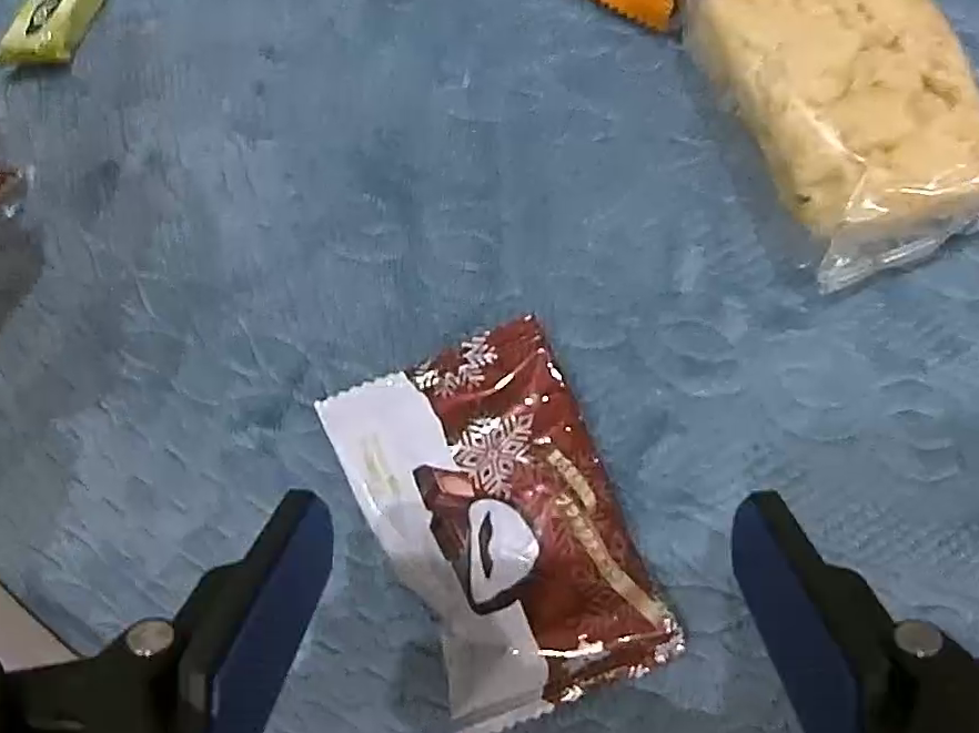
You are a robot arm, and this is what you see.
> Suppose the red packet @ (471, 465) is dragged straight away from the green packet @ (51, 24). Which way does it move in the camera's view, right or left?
right
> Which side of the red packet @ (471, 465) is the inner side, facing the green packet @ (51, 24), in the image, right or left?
left
